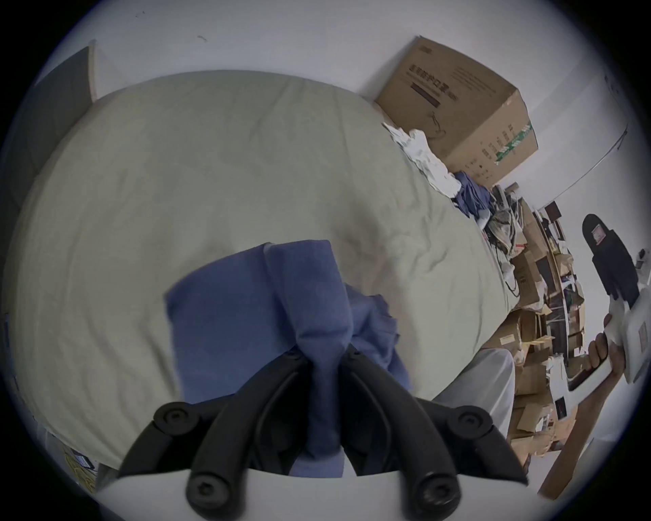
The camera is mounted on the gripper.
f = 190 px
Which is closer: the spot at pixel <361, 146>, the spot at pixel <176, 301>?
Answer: The spot at pixel <176, 301>
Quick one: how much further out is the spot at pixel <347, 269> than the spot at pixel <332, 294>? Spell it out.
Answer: One hundred sixty-nine millimetres
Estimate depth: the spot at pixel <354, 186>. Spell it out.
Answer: Three hundred sixty-nine millimetres
